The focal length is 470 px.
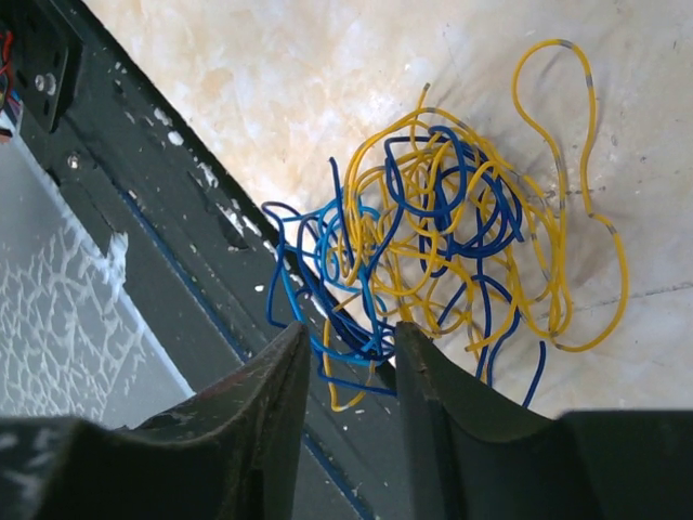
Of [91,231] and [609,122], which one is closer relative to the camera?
[609,122]

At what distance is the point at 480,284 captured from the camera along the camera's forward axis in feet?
0.55

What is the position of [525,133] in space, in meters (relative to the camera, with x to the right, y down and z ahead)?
(0.059, -0.041, 0.151)

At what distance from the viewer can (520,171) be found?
0.504 feet

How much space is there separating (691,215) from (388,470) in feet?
0.52

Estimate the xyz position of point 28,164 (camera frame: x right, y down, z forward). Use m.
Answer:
(-0.238, -0.072, 0.359)

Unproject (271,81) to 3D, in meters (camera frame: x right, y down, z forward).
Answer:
(-0.033, -0.080, 0.211)

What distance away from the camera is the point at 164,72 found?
254mm

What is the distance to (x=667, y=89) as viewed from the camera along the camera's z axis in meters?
0.13

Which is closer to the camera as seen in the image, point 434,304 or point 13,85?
point 434,304

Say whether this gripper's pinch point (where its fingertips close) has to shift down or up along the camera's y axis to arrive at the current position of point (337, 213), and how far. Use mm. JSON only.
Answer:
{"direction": "up", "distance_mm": 41}

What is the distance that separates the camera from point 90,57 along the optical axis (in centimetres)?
29.2

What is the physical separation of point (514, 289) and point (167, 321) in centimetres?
21.3

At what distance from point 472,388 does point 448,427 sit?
2.5 cm

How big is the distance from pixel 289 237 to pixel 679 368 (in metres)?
0.16

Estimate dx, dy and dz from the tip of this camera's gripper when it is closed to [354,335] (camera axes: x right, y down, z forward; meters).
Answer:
(0.001, 0.012, 0.061)

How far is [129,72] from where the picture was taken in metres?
0.27

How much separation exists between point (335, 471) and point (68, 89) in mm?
284

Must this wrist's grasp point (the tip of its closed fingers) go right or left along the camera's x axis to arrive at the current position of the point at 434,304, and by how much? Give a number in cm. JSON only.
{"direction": "right", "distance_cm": 3.2}

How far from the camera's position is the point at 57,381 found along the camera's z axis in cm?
40.1

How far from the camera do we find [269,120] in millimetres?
216

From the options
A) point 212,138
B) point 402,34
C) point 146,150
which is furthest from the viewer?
point 146,150

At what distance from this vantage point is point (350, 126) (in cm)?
19.1

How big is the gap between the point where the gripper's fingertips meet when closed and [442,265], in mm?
47

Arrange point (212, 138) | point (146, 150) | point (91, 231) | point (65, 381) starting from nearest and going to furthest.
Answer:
1. point (212, 138)
2. point (146, 150)
3. point (91, 231)
4. point (65, 381)

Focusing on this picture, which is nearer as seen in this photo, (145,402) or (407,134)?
(407,134)

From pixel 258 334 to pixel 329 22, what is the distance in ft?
0.50
